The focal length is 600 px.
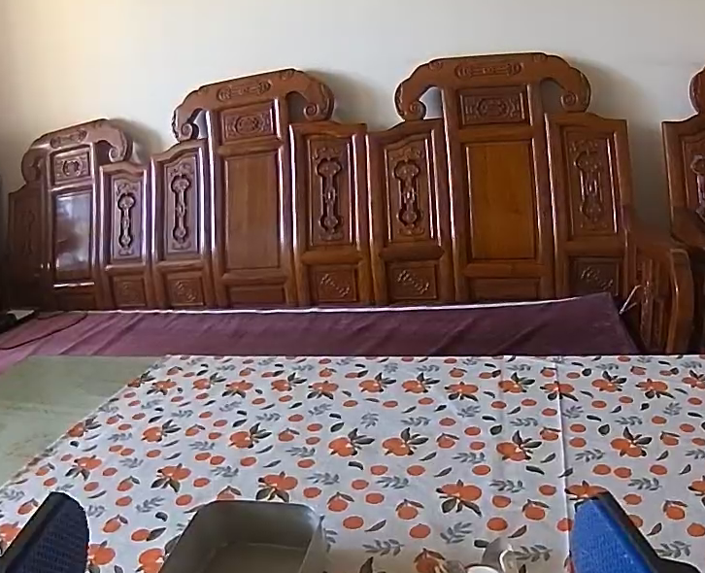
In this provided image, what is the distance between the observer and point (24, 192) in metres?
2.00

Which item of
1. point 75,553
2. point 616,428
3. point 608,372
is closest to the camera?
point 75,553

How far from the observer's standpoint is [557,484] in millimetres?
590

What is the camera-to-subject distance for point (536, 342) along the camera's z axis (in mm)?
1232

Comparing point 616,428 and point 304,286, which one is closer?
point 616,428

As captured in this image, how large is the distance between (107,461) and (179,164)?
124.9cm

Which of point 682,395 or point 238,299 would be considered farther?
point 238,299

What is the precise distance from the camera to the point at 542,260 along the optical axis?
58.68 inches

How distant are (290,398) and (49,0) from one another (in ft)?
6.12

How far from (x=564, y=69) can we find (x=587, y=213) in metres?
0.38

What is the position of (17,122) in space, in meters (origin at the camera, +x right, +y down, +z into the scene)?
(-1.279, -0.658, 1.997)

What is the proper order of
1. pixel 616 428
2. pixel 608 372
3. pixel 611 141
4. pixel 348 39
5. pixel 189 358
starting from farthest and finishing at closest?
pixel 348 39 > pixel 611 141 > pixel 189 358 > pixel 608 372 > pixel 616 428

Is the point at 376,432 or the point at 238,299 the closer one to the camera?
the point at 376,432

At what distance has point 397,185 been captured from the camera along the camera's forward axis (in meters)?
1.60

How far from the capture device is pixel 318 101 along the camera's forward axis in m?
1.64

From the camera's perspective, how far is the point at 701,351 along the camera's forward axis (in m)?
1.04

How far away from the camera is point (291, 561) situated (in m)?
0.52

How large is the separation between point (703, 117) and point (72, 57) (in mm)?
2011

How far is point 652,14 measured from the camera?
1.35 m

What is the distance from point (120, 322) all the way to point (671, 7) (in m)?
1.83

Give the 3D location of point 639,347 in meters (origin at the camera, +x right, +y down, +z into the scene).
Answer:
(0.628, 0.123, 1.199)

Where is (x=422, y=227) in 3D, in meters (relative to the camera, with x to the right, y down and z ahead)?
(0.187, -0.157, 1.579)

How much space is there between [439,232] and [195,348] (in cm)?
69.2
